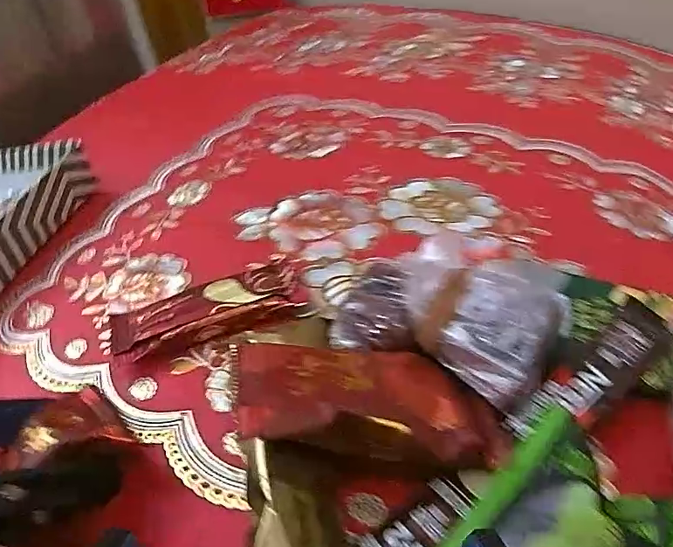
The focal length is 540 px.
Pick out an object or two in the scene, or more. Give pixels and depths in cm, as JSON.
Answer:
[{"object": "red packet", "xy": [360, 405], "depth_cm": 13.8}, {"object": "round table", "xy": [569, 100], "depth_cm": 36.3}]

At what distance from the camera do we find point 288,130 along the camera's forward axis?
0.359 m

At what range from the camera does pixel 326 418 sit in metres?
0.133

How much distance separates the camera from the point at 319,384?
0.481ft

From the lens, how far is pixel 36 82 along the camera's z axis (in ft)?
2.073

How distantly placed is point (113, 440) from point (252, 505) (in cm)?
6.6

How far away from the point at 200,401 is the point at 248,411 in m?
0.065

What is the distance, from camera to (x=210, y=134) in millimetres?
377

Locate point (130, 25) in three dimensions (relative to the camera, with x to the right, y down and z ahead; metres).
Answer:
(-0.300, -0.396, 0.724)

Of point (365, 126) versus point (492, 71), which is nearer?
point (365, 126)

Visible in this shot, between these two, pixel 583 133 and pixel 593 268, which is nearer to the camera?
pixel 593 268

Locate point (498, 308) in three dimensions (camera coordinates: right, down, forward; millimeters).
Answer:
(50, 10, 162)

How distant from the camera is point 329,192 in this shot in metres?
0.292

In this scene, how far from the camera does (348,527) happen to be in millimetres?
150

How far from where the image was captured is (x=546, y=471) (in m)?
0.134

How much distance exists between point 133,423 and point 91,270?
116 millimetres

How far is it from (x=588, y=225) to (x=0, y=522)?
0.269 meters

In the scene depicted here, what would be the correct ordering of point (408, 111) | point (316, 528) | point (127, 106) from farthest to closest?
point (127, 106) > point (408, 111) > point (316, 528)
